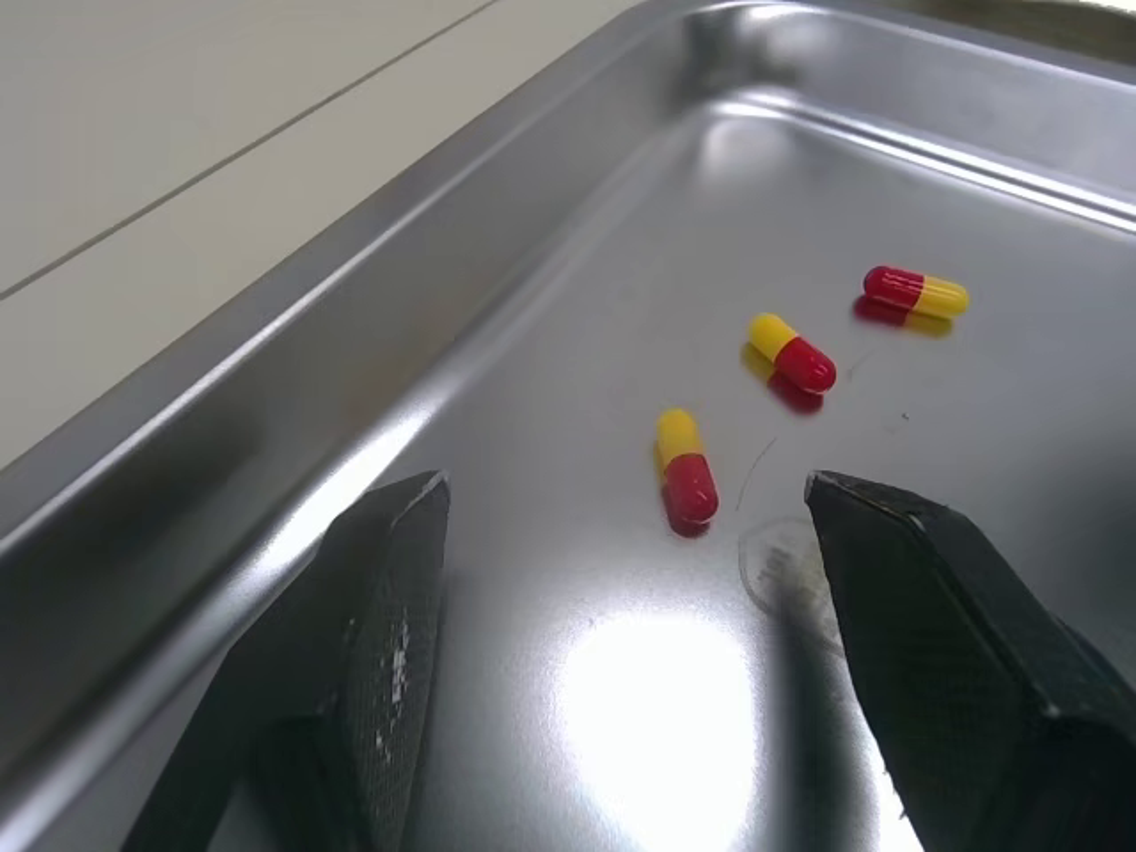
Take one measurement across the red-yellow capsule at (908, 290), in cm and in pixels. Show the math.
True span ≈ 2.1 cm
Edge pixels: (864, 280), (968, 305)
Apparent span = √((968 − 864)² + (305 − 280)²) = 107 px
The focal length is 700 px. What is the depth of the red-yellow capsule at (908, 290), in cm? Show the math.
Depth = focal length × true span ÷ apparent span = 700 × 2.1 ÷ 107 = 13.7 cm
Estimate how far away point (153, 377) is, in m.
0.092
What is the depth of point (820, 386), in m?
0.128
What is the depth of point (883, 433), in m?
0.126
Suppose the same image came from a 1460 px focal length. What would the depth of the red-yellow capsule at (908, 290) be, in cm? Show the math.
Depth = focal length × true span ÷ apparent span = 1460 × 2.1 ÷ 107 = 28.7 cm
